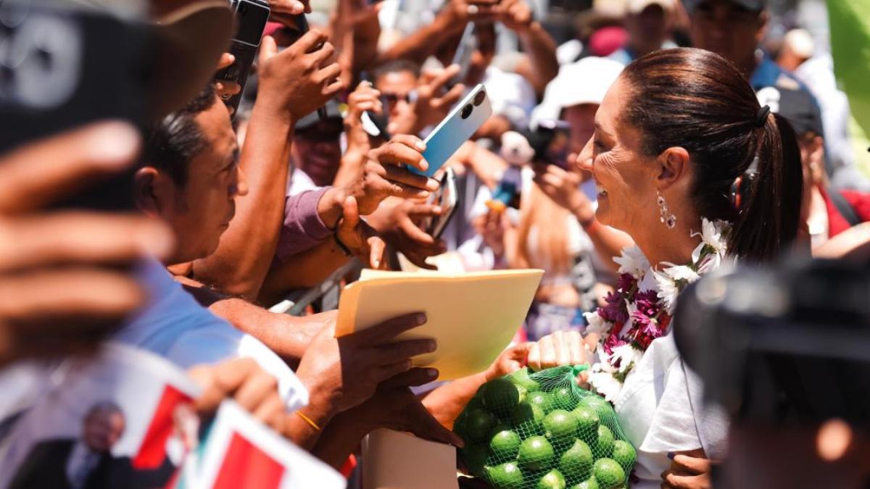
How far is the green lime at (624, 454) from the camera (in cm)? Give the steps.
Edges: (625, 440), (625, 472)
Real span ≈ 6.9 cm
Span in the image = 472 − 440 = 32 px
Focal length ≈ 1100 px
Depth = focal length × real span / span in the image = 1100 × 6.9 / 32 = 237.2 cm
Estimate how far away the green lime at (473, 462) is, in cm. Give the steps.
Edges: (477, 444), (477, 476)
Real span ≈ 6.9 cm
Span in the image = 476 − 444 = 32 px
Depth = focal length × real span / span in the image = 1100 × 6.9 / 32 = 237.2 cm
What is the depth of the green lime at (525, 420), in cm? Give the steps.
Edges: (524, 401), (524, 438)
Real span ≈ 7.9 cm
Span in the image = 438 − 401 = 37 px
Depth = focal length × real span / span in the image = 1100 × 7.9 / 37 = 234.9 cm
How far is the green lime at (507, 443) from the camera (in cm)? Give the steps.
Edges: (489, 442), (521, 442)
Real span ≈ 6.9 cm
Span in the image = 521 − 489 = 32 px
Depth = focal length × real span / span in the image = 1100 × 6.9 / 32 = 237.2 cm
